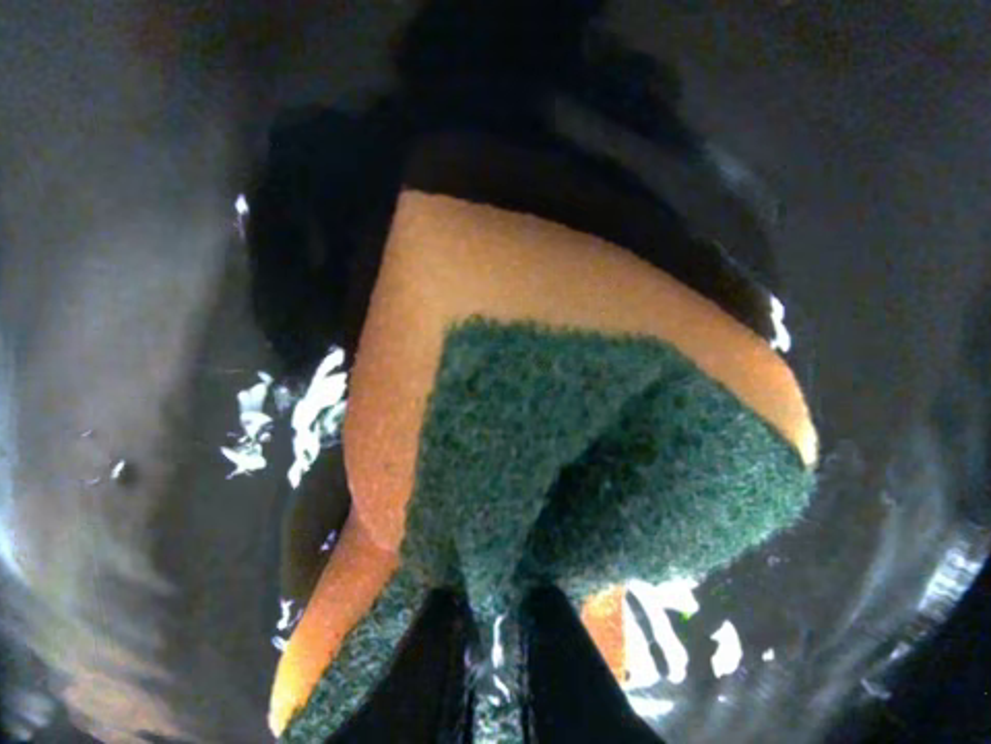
Input: Camera view: the sponge located at x=579, y=435 left or right of the gripper?
A) right B) left
Output: A)
